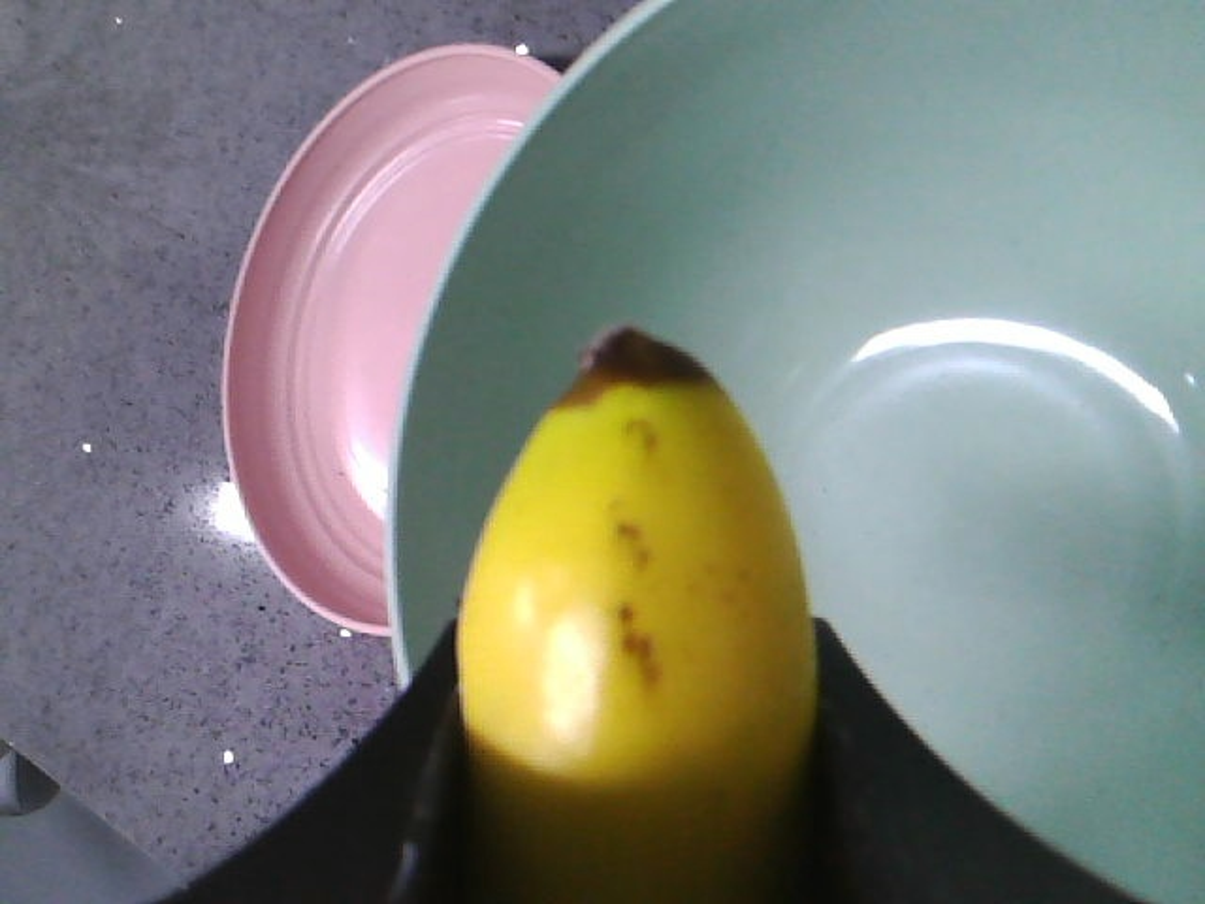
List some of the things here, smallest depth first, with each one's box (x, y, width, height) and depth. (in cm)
- light green bowl: [392, 0, 813, 904], 21.7 cm
- pink plate: [222, 45, 335, 590], 37.1 cm

